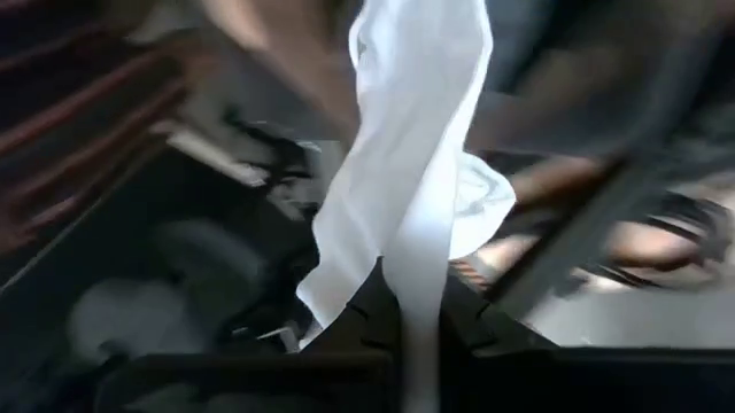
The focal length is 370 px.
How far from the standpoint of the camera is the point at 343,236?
0.138 m

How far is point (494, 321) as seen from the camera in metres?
0.067

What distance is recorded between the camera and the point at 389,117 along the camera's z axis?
13.6cm

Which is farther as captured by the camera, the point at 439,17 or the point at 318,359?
the point at 439,17

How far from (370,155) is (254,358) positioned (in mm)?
107

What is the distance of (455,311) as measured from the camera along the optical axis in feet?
0.234

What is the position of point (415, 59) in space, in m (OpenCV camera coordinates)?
(0.014, -0.054, 0.135)

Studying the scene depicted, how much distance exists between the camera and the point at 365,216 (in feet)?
0.432

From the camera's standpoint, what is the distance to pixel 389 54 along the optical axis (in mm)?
140

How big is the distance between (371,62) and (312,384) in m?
0.131

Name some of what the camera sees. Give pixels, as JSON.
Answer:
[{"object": "white cloth", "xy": [404, 301]}]

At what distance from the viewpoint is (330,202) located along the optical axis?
0.476 feet

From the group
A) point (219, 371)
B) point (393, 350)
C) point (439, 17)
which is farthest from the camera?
point (439, 17)

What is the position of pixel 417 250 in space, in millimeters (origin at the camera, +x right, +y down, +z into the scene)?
(10, 10, 90)

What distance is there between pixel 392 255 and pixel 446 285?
1.6 centimetres

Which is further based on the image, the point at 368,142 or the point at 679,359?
the point at 368,142

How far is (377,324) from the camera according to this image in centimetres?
6.6
